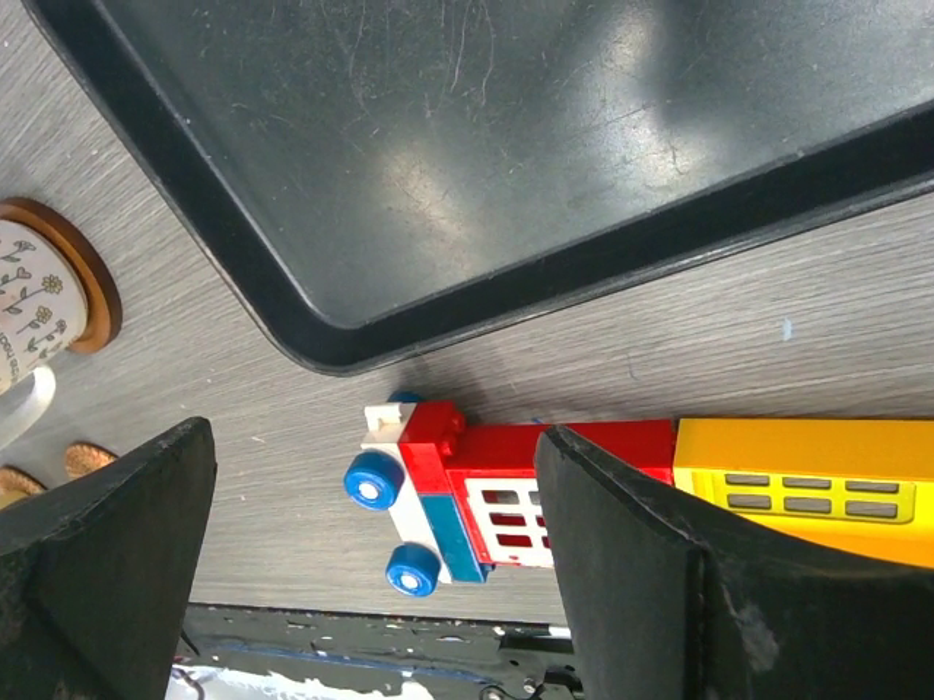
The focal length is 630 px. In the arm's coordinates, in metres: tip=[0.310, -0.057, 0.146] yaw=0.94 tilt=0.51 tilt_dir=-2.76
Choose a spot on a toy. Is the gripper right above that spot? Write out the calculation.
Toy: at (778, 470)
Spot straight below the gripper: (525, 223)
Gap right in the image ≈ 0.110 m
Gap up in the image ≈ -0.064 m
Image right, in the arm's axes = (cos(yaw), sin(yaw)) = (cos(0.94), sin(0.94)) = (0.590, 0.808)
Image up, in the arm's axes = (-sin(yaw), cos(yaw)) = (-0.808, 0.590)
Move = gap right × image right + gap up × image up = 0.110 × (0.590, 0.808) + (-0.064) × (-0.808, 0.590) = (0.117, 0.051) m
New position = tip + move = (0.310, -0.057) + (0.117, 0.051) = (0.427, -0.006) m
Distance to move = √(0.117² + 0.051²) = 0.128 m
Lined up (within 0.02 m)? 0.128 ≥ 0.02, so no
